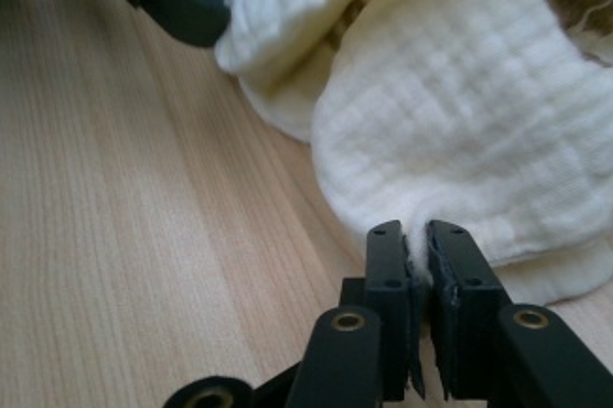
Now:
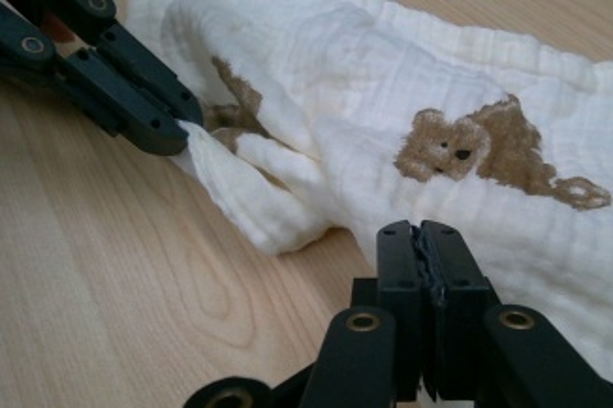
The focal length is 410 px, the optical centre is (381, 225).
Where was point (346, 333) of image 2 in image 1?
on the gripper
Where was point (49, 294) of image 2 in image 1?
[210, 371]
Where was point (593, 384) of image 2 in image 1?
on the gripper
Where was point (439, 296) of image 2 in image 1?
on the gripper
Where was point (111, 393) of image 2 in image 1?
out of view
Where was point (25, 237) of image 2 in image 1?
[179, 284]
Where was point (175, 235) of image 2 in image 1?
hidden
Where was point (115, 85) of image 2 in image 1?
moved
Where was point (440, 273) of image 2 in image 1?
on the gripper
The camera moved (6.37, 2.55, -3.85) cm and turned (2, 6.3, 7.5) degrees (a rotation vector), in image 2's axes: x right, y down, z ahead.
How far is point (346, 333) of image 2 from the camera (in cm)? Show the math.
Same point in image 1: it moves with the camera, so can't triangulate
Depth ≈ 6.5 cm
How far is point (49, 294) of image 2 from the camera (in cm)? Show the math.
Same point in image 1: (210, 371)
Lens distortion: small
Corrected for the turn = (210, 371) rotated by (-2, -6.3, -7.5) degrees = (175, 421)
Disparity in y = 421 − 294 = 127 px
Pixels from centre = 421 − 225 = 196 px
Depth = (focal length × move down − pixels from centre × move ahead) ÷ disparity = (410 × 2.55 − 196 × (-3.85)) ÷ 127 = (1045.5 − (-754.6)) ÷ 127 = 1800.1 ÷ 127 = 14.2 cm
